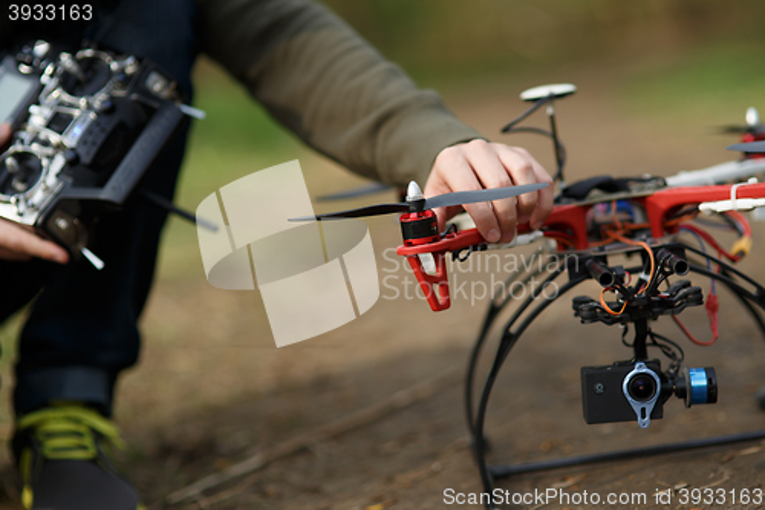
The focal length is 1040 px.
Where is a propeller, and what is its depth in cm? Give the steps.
Pixel: (427, 202)
Endpoints: (292, 221), (546, 184)
Apparent size = √((546 − 292)² + (221 − 184)²) = 257 px
True size ≈ 21.4 cm
Depth = focal length × true size ÷ apparent size = 1040 × 21.4 ÷ 257 = 86.6 cm
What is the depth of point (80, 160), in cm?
106.5
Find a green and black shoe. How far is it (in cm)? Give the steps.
Pixel: (71, 461)
Endpoints: (20, 418), (138, 509)
Apparent size = √((138 − 20)² + (509 − 418)²) = 149 px
True size ≈ 16.4 cm
Depth = focal length × true size ÷ apparent size = 1040 × 16.4 ÷ 149 = 114.5 cm
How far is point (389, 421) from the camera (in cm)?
138.7
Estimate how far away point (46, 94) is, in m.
1.101
